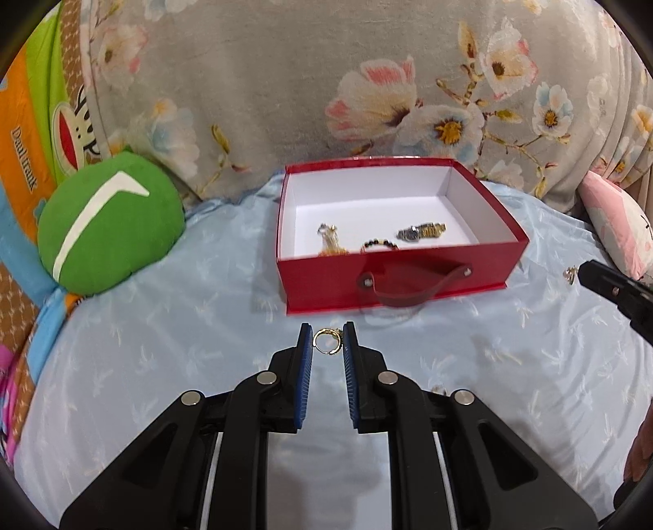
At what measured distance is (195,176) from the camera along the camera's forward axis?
0.478 metres

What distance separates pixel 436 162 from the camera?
42.2cm

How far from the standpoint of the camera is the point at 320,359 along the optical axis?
0.256 metres

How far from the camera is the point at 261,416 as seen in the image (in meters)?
0.062

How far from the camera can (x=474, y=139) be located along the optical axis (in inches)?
17.48

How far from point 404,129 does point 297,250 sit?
0.330 metres

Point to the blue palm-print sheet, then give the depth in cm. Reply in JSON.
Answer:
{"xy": [163, 326], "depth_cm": 28.5}

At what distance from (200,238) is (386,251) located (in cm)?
34.7

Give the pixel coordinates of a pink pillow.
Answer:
(616, 228)

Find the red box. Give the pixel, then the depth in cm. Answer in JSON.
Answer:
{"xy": [402, 281], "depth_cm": 27.1}

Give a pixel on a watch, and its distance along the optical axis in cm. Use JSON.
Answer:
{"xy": [423, 231], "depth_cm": 39.0}

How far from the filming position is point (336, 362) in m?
0.252

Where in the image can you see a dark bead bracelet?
(380,243)

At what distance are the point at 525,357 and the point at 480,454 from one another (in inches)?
11.10

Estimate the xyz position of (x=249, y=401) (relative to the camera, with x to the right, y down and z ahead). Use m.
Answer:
(-0.023, 0.041, 0.065)

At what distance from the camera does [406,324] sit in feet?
0.929

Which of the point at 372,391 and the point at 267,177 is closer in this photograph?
the point at 372,391

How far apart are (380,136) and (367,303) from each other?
0.350m

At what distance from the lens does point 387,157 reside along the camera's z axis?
41.8 centimetres

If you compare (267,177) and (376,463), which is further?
(267,177)

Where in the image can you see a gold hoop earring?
(325, 339)

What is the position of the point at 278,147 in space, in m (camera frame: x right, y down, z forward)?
(-0.097, -0.240, 0.469)

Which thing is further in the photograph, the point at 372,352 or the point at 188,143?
the point at 188,143
